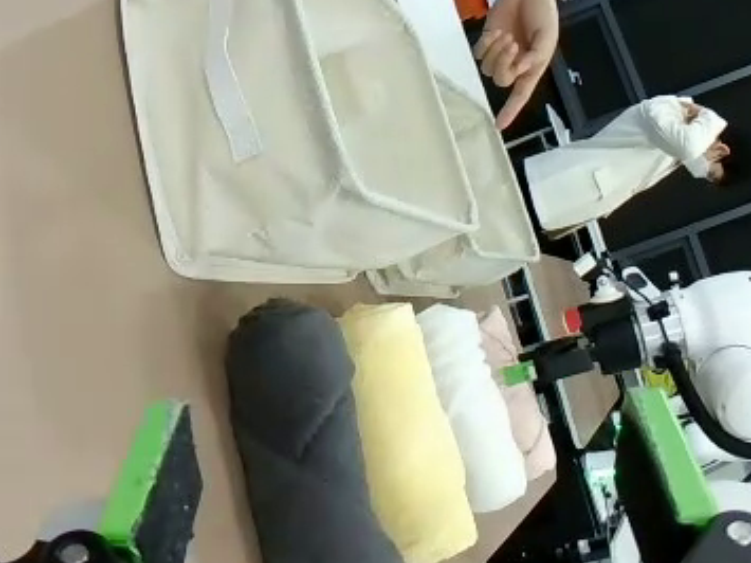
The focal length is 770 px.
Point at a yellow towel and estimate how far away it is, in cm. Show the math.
Location: (409, 422)
Edges: (373, 305), (438, 562)
Size in the image = √((438 − 373)² + (562 − 305)²) = 265 px
Actual size ≈ 21.1 cm
Distance = focal length × actual size ÷ size in the image = 770 × 21.1 ÷ 265 = 61.3 cm
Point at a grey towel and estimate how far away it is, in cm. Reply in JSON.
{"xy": [316, 466], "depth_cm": 42.9}
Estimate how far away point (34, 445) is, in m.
0.317
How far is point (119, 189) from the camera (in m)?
0.448
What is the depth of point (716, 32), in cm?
396.3
